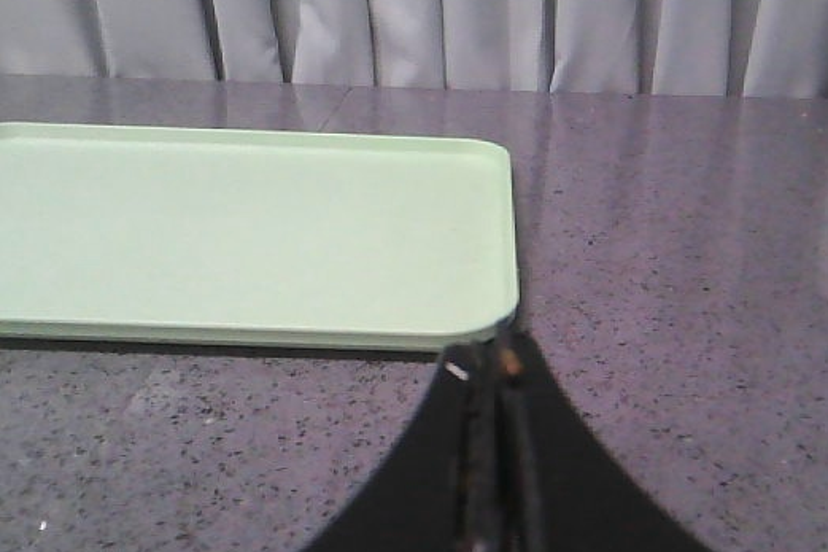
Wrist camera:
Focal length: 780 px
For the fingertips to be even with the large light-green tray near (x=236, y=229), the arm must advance 11.3in.
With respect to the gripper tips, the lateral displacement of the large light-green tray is 5.3in left.
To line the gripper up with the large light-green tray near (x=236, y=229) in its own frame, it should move 5.3in left and 3.9in down.
